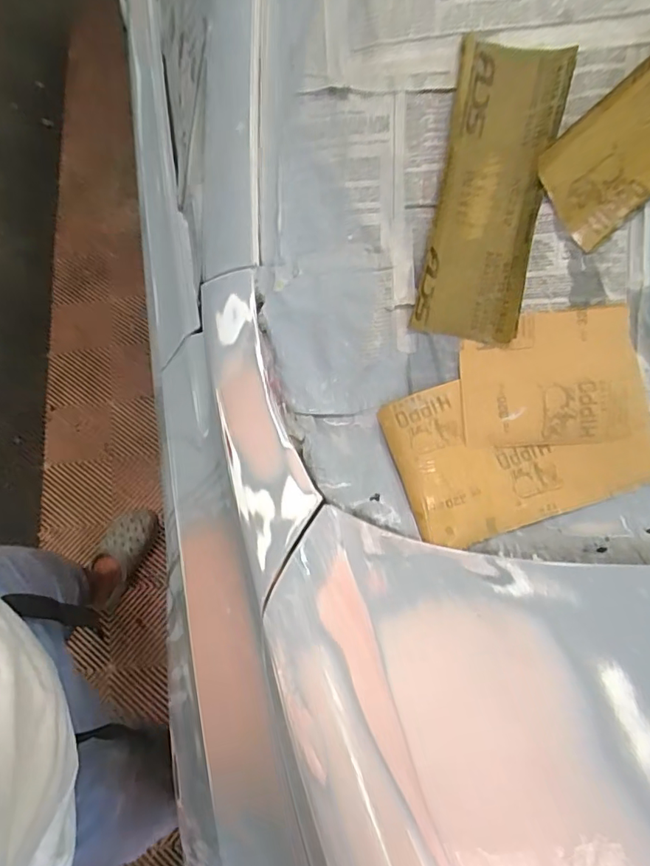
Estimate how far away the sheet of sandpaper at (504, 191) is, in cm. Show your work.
Endpoints: (518, 49), (464, 339)
Actual span ≈ 24.9 cm
Apparent span = √((518 - 464)² + (339 - 49)²) = 295 px
Focal length ≈ 520 px
Distance = focal length · actual span / apparent span = 520 · 24.9 / 295 = 43.9 cm
